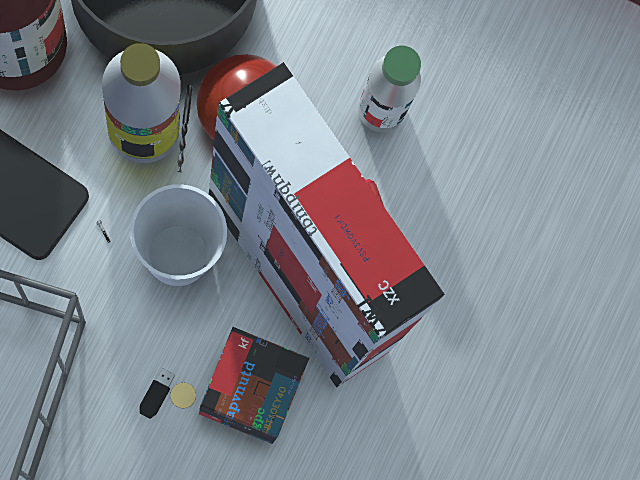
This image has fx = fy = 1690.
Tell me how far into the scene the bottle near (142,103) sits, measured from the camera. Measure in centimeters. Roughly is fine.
131
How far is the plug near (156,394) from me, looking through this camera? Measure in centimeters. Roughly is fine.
141
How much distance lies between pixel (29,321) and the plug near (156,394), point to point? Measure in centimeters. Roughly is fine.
12
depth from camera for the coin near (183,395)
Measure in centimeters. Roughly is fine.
141
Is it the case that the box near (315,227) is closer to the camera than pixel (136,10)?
Yes.
